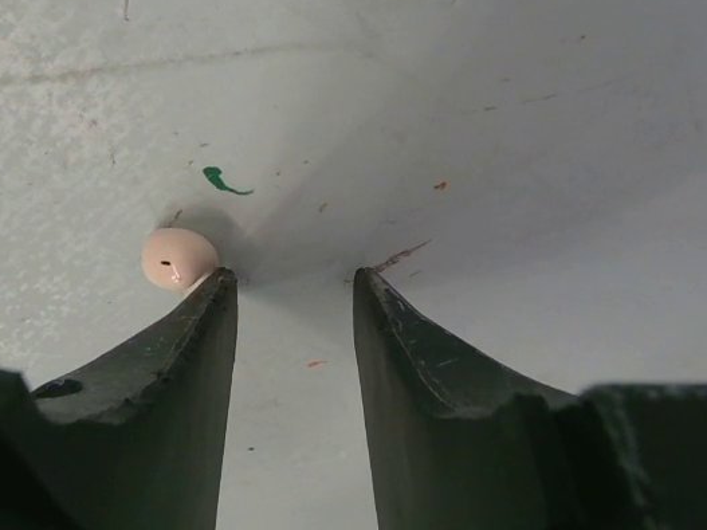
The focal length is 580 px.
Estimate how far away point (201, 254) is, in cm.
14.4
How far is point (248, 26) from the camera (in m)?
0.119
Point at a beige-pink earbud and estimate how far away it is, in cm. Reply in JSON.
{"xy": [181, 258], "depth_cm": 14.2}
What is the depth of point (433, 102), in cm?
12.6
